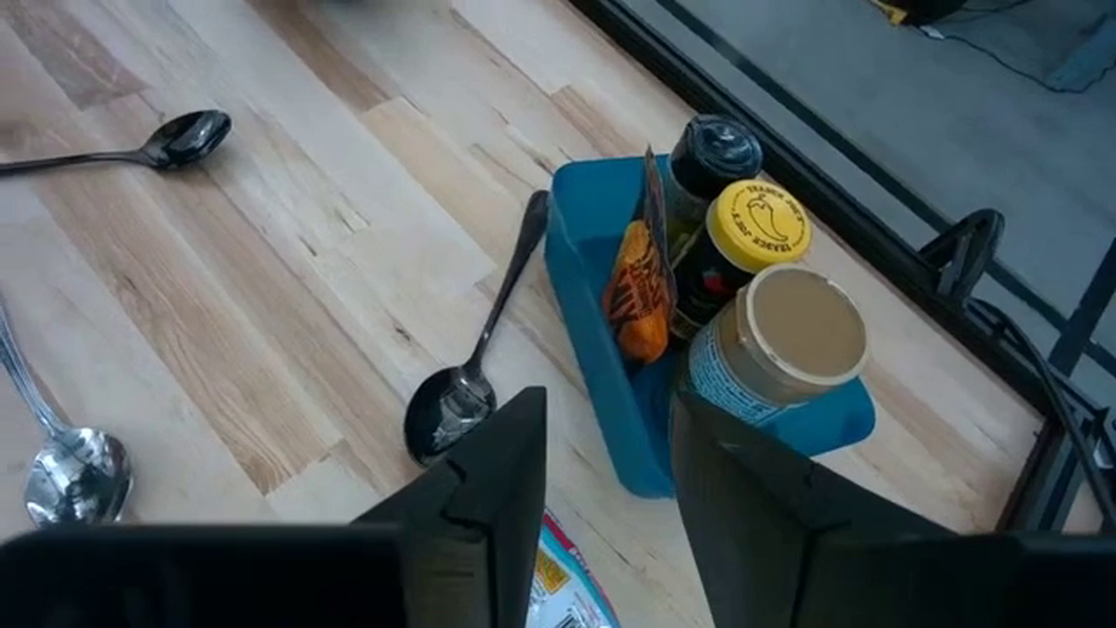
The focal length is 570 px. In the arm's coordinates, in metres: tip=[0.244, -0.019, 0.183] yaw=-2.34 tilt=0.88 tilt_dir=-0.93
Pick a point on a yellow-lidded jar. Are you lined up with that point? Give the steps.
Yellow-lidded jar: pixel (757, 234)
Spot straight below the gripper: (500, 547)
Offset right in the image ≈ 0.100 m
Offset up in the image ≈ 0.125 m
Image right, in the arm's axes = (cos(yaw), sin(yaw)) = (cos(-2.34), sin(-2.34)) = (-0.696, -0.718)
Image up, in the arm's axes = (-sin(yaw), cos(yaw)) = (0.718, -0.696)
Move = offset right × image right + offset up × image up = 0.100 × (-0.696, -0.718) + 0.125 × (0.718, -0.696) = (0.020, -0.159) m
New position = tip + move = (0.244, -0.019) + (0.020, -0.159) = (0.264, -0.178) m
Length of the move = √(0.020² + (-0.159)²) = 0.160 m
Lined up (within 0.02 m)? 0.160 ≥ 0.02, so no
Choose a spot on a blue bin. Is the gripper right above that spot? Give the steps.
Blue bin: pixel (595, 189)
Spot straight below the gripper: (500, 547)
Offset right in the image ≈ 0.040 m
Offset up in the image ≈ 0.193 m
Image right, in the arm's axes = (cos(yaw), sin(yaw)) = (cos(-2.34), sin(-2.34)) = (-0.696, -0.718)
Image up, in the arm's axes = (-sin(yaw), cos(yaw)) = (0.718, -0.696)
Move = offset right × image right + offset up × image up = 0.040 × (-0.696, -0.718) + 0.193 × (0.718, -0.696) = (0.111, -0.163) m
New position = tip + move = (0.244, -0.019) + (0.111, -0.163) = (0.355, -0.182) m
Length of the move = √(0.111² + (-0.163)²) = 0.197 m
Lined up (within 0.02 m)? 0.197 ≥ 0.02, so no
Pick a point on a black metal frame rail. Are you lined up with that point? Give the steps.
Black metal frame rail: pixel (1036, 508)
Spot straight below the gripper: (500, 547)
Offset right in the image ≈ 0.324 m
Offset up in the image ≈ 0.029 m
Image right, in the arm's axes = (cos(yaw), sin(yaw)) = (cos(-2.34), sin(-2.34)) = (-0.696, -0.718)
Image up, in the arm's axes = (-sin(yaw), cos(yaw)) = (0.718, -0.696)
Move = offset right × image right + offset up × image up = 0.324 × (-0.696, -0.718) + 0.029 × (0.718, -0.696) = (-0.205, -0.253) m
New position = tip + move = (0.244, -0.019) + (-0.205, -0.253) = (0.039, -0.272) m
Length of the move = √((-0.205)² + (-0.253)²) = 0.326 m
Lined up (within 0.02 m)? 0.326 ≥ 0.02, so no
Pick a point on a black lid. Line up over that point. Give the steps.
Black lid: pixel (715, 156)
Spot straight below the gripper: (500, 547)
Offset right in the image ≈ 0.088 m
Offset up in the image ≈ 0.176 m
Image right, in the arm's axes = (cos(yaw), sin(yaw)) = (cos(-2.34), sin(-2.34)) = (-0.696, -0.718)
Image up, in the arm's axes = (-sin(yaw), cos(yaw)) = (0.718, -0.696)
Move = offset right × image right + offset up × image up = 0.088 × (-0.696, -0.718) + 0.176 × (0.718, -0.696) = (0.065, -0.186) m
New position = tip + move = (0.244, -0.019) + (0.065, -0.186) = (0.309, -0.205) m
Length of the move = √(0.065² + (-0.186)²) = 0.197 m
Lined up to begin with (within 0.02 m)? 0.197 ≥ 0.02, so no
